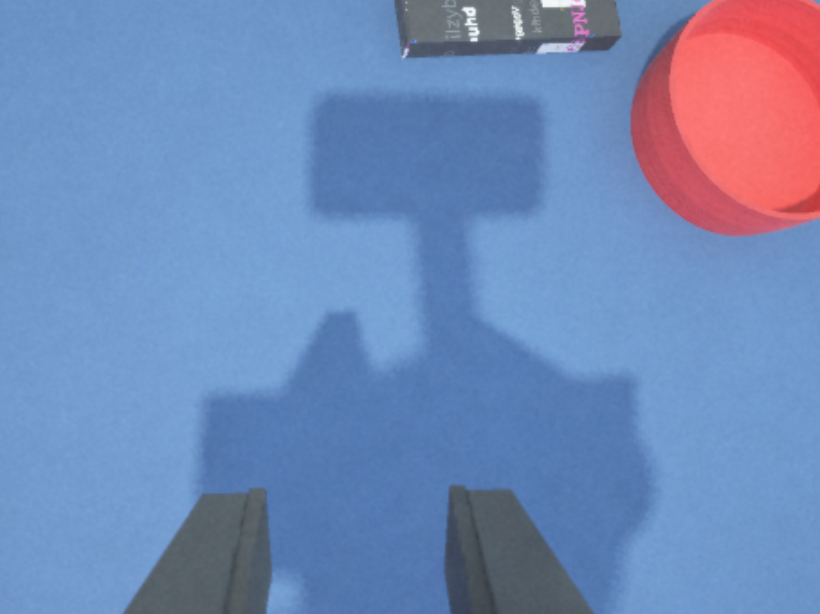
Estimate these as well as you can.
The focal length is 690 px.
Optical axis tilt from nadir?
15°.
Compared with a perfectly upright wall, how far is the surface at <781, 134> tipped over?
90°.
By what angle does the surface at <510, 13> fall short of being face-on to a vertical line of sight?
0°.
